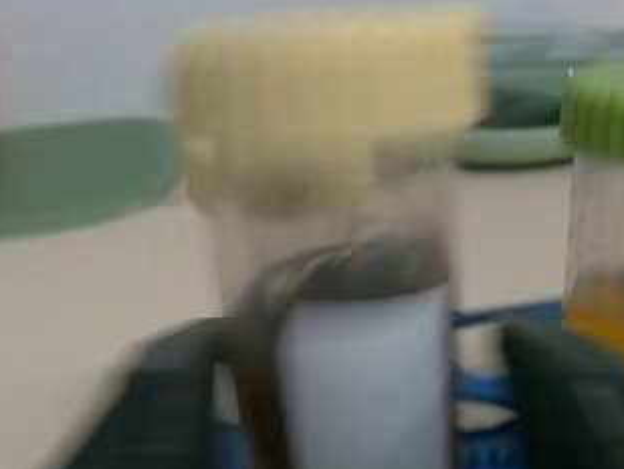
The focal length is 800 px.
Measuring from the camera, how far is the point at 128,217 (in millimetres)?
427

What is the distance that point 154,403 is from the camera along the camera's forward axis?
8.5cm

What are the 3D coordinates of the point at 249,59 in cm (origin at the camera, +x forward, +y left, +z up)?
(8.4, 0.7, 1.8)

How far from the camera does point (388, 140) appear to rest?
0.086m

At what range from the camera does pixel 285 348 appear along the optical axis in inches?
3.60

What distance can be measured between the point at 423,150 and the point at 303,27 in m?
0.019

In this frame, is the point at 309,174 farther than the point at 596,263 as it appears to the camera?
No

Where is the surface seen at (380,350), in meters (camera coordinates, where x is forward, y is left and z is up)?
(0.092, -0.008, -0.013)

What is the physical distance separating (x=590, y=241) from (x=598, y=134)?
0.078 ft

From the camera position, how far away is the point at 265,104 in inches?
3.31

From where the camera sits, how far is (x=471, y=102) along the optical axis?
0.092m

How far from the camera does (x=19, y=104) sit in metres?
0.591

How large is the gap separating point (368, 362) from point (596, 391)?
2.5cm

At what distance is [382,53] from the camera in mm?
84

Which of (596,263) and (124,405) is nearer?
(124,405)

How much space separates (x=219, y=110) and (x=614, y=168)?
0.082 meters

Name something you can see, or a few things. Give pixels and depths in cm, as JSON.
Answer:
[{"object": "cream-capped tube", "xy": [336, 391], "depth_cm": 9.2}]
